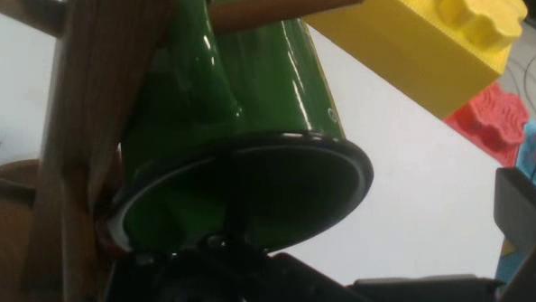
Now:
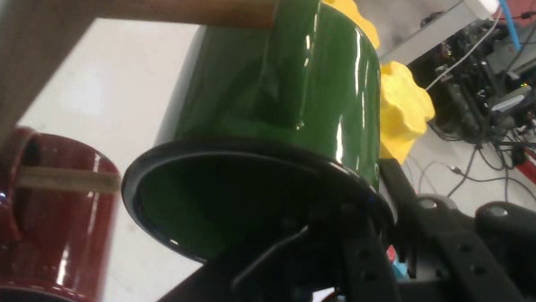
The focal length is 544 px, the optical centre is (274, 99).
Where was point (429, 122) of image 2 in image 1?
[524, 19]
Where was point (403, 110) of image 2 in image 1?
[493, 17]
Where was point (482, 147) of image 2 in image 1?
out of view
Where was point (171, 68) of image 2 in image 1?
hidden
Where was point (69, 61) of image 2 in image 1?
hidden
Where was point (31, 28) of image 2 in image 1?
[92, 78]
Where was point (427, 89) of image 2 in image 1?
out of view
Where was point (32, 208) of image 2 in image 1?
hidden
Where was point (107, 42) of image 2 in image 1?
hidden
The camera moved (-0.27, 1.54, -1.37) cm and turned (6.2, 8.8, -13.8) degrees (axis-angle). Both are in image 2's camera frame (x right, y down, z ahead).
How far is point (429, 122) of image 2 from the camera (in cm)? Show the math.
Match in image 1: (524, 19)
Lens distortion: small
Corrected for the turn = (524, 19) rotated by (-6.2, -8.8, 13.8) degrees = (433, 129)
Disparity in y = 129 - 122 = 7 px, too small to triangulate
Depth by eye ≈ 201.2 cm
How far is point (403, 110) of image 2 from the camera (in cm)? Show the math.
Match in image 1: (493, 17)
Lens distortion: small
Corrected for the turn = (493, 17) rotated by (-6.2, -8.8, 13.8) degrees = (406, 120)
Disparity in y = 120 - 110 = 10 px
Pixels from centre = 120 - 99 = 21 px
Depth = (focal length × move down - pixels from centre × move ahead) / disparity = (544 × 1.54 - 21 × (-1.37)) / 10 = (837.76 - (-28.77)) / 10 = 866.53 / 10 = 86.7 cm
